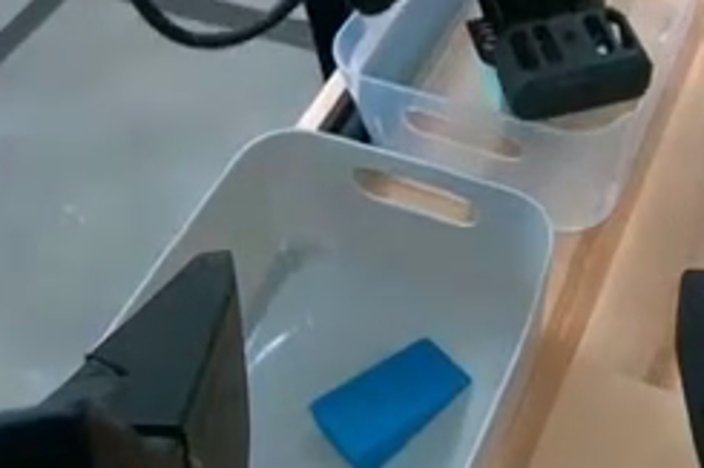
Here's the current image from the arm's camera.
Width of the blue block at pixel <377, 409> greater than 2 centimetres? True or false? true
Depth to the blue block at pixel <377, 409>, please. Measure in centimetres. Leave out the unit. 37.1
